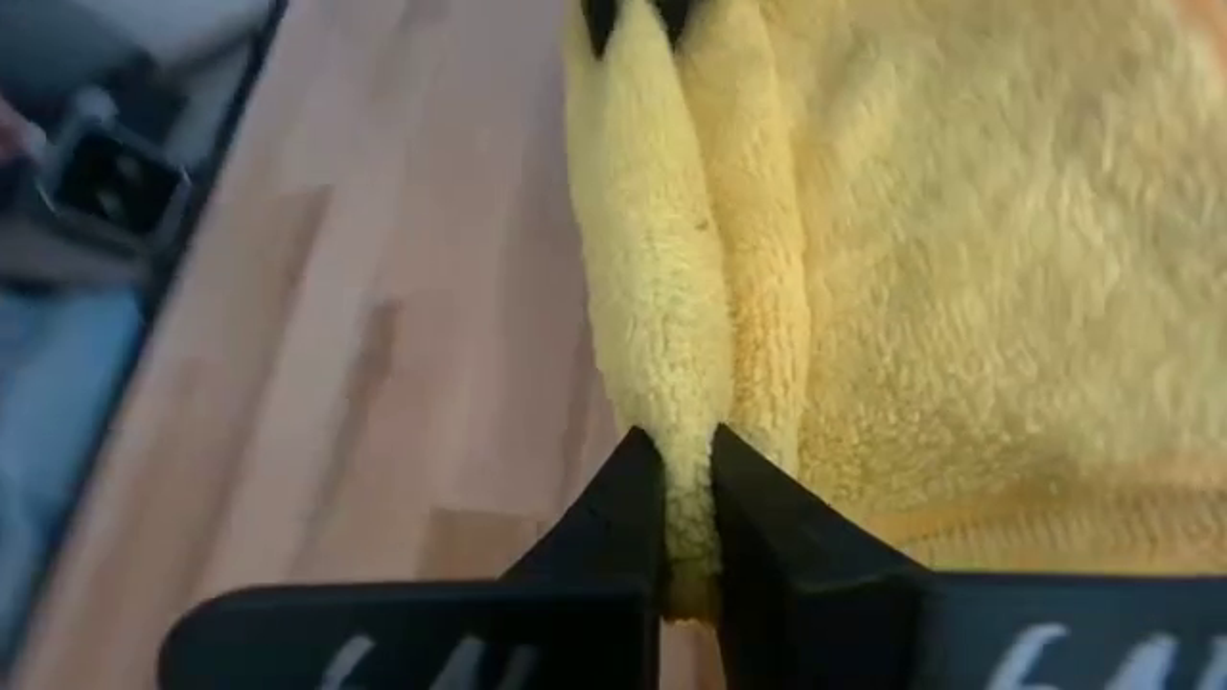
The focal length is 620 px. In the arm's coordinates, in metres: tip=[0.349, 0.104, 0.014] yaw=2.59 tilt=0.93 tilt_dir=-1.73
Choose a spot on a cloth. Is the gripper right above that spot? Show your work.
Cloth: pixel (683, 384)
Going straight down, the gripper lands at: (725, 483)
Offset right in the picture ≈ 0.004 m
Offset up in the picture ≈ 0.009 m
Picture right, in the arm's axes = (cos(yaw), sin(yaw)) = (cos(2.59), sin(2.59)) = (-0.852, 0.524)
Picture up, in the arm's axes = (-sin(yaw), cos(yaw)) = (-0.524, -0.852)
Move = offset right × picture right + offset up × picture up = 0.004 × (-0.852, 0.524) + 0.009 × (-0.524, -0.852) = (-0.008, -0.006) m
Goal = tip + move = (0.349, 0.104) + (-0.008, -0.006) = (0.341, 0.098) m
Distance to move = √((-0.008)² + (-0.006)²) = 0.010 m
Lined up (within 0.02 m)? 0.010 < 0.02, so yes
